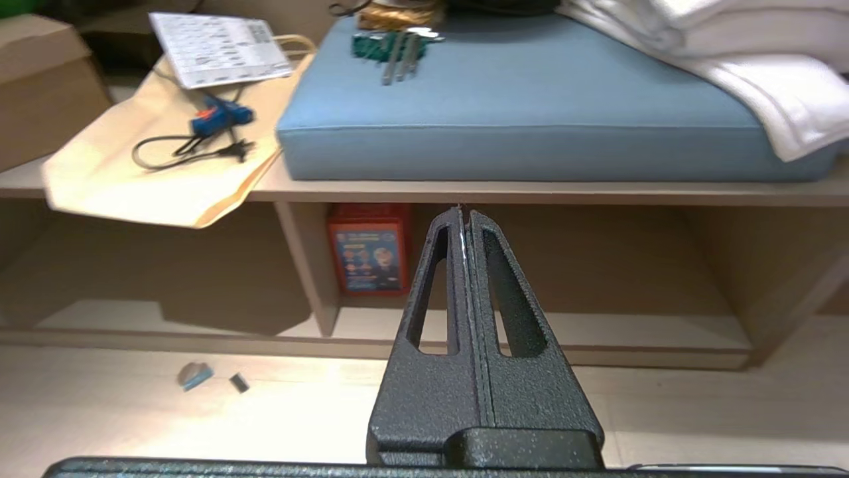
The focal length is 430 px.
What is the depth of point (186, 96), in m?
0.735
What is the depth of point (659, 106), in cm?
52.1
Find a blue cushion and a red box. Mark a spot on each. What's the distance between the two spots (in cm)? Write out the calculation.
Blue cushion: pixel (534, 103), depth ≈ 53.5 cm
Red box: pixel (367, 226), depth ≈ 76.6 cm
Offset in the image plane ≈ 28.0 cm
Depth offset = 76.6 - 53.5 = 23.1 cm
Distance = √(offset in the image plane² + depth offset²) = √(28.0² + 23.1²) = 36.3 cm
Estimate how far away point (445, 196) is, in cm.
56.9
